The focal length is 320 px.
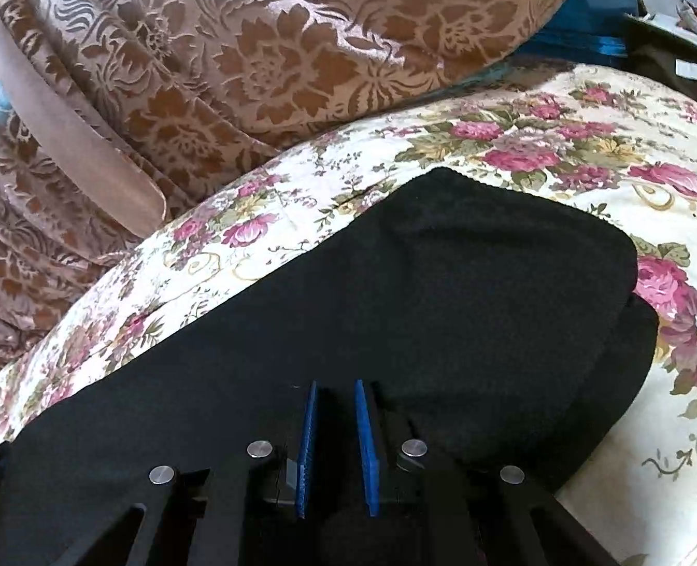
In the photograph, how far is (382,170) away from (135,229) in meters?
0.43

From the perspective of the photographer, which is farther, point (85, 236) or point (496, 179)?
point (85, 236)

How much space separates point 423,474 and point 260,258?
0.21m

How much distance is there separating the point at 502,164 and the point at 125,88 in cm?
48.9

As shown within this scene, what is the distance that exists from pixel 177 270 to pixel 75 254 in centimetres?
37.3

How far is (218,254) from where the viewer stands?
288mm

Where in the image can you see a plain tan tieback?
[79, 135]

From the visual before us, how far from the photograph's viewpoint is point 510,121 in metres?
0.28

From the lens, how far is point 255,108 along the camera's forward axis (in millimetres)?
420

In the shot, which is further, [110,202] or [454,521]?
[110,202]

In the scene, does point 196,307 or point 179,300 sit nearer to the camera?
point 196,307

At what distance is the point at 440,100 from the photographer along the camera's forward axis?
38.7 centimetres

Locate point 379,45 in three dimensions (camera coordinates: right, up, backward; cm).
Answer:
(4.2, 30.8, -32.8)

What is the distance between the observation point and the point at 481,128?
28.2cm

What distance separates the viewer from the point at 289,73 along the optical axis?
36.2 cm

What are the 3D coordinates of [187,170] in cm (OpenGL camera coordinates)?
(-26.2, 19.1, -45.7)

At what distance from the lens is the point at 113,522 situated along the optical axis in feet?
0.13

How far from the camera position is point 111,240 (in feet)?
1.51
